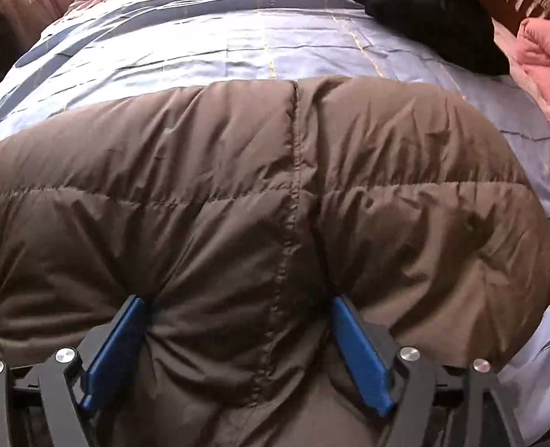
Input: Which is nearer in depth, the spot at (88, 348) or the spot at (305, 170)? Answer in a sentence.
Output: The spot at (88, 348) is closer to the camera.
Input: Is the spot at (73, 104) located more distant from the camera compared to the spot at (36, 354)? Reply YES or NO.
Output: YES.
Input: How far is the spot at (225, 314) from where the picture was taken, in centimetres? Answer in a sentence.
Output: The spot at (225, 314) sits about 10.4 cm away.
Input: distance camera the spot at (407, 21)
Report lengths in centimetres. Tell me briefly.
Output: About 39.1 cm from the camera.
Input: camera to the spot at (404, 118) distance pls
Report lengths in centimetres. Answer in a sentence.
Output: That's 13.4 cm.
Input: Now find how far the spot at (305, 170) is from the spot at (225, 314). Report lengths in centimetres. Tell me briefly.
Output: ~7.0 cm
Input: How far is the spot at (36, 354) located from the spot at (73, 104), in centimetres? Tell me briefly.
Output: Looks like 39.4 cm.
